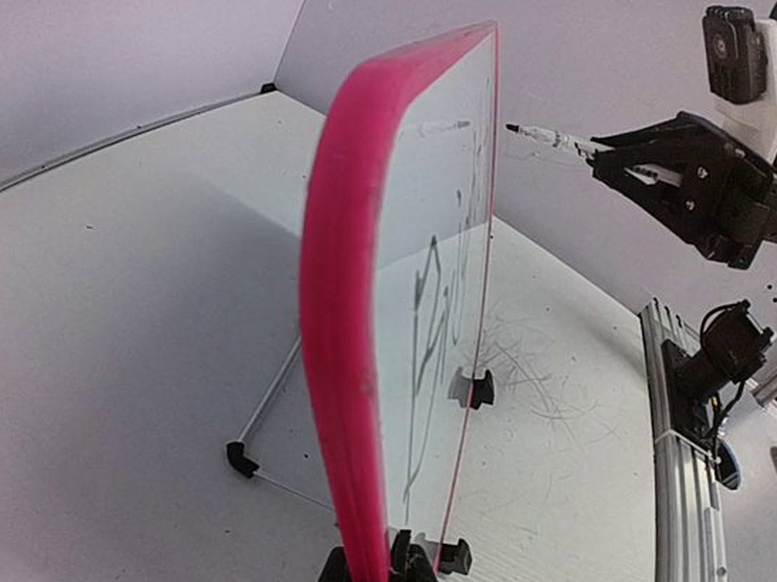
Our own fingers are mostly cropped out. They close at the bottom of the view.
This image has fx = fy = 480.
Prompt: tool tip to the marker seen at [584, 148], in tool frame
Use inches.
Response: 4.4 right, 2.7 up, 7.6 forward

